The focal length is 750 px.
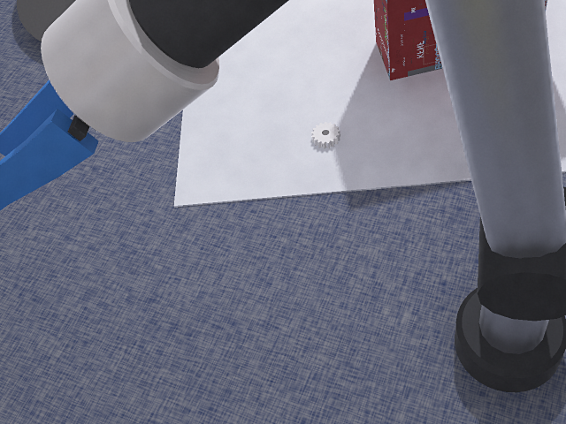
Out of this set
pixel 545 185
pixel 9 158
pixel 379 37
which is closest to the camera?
pixel 545 185

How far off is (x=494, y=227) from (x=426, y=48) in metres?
0.343

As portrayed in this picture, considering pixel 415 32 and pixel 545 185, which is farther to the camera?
pixel 415 32

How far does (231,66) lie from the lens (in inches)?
30.95

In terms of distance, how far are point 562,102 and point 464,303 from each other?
250 mm

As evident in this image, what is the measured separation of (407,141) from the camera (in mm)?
696

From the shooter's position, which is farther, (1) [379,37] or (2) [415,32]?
(1) [379,37]

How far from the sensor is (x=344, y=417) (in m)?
0.560

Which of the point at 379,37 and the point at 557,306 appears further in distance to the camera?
the point at 379,37

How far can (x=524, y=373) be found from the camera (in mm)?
525

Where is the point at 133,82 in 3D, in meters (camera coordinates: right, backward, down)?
(-0.079, -0.395, -0.068)

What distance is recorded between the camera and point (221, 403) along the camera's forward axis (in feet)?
1.902

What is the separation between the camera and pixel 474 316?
1.813 ft

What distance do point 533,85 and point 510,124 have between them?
22mm

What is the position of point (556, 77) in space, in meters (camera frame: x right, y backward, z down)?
(0.260, -0.714, -0.128)

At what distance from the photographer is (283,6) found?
32.60 inches

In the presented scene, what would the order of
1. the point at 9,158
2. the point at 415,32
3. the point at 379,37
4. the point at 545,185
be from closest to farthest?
the point at 545,185 < the point at 9,158 < the point at 415,32 < the point at 379,37

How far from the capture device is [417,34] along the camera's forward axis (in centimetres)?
69.9

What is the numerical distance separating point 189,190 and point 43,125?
0.956ft

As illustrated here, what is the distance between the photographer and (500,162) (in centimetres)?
36.2

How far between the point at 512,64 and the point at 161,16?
177mm

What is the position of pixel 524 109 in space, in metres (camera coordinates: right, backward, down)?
(0.107, -0.333, -0.046)

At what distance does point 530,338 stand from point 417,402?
0.323 ft
